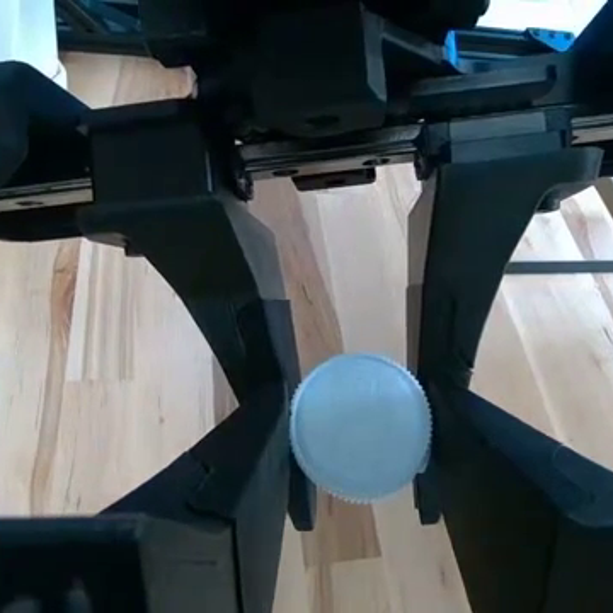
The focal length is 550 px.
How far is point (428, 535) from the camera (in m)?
0.31
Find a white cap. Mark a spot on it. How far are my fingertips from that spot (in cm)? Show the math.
Where the fingertips would meet: pixel (366, 402), depth ~ 10.9 cm
White cap: pixel (360, 409), depth ~ 9.8 cm
Forward = object depth - fingertip depth = 9.8 - 10.9 = -1.1 cm
Right of the fingertips ~ -0.2 cm
Down from the fingertips ~ -0.1 cm
Distance = sqrt(forward**2 + right**2 + down**2) = sqrt((-1.1)**2 + (-0.2)**2 + (-0.1)**2) = 1.1 cm
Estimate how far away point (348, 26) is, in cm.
9.3
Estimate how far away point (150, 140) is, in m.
0.11
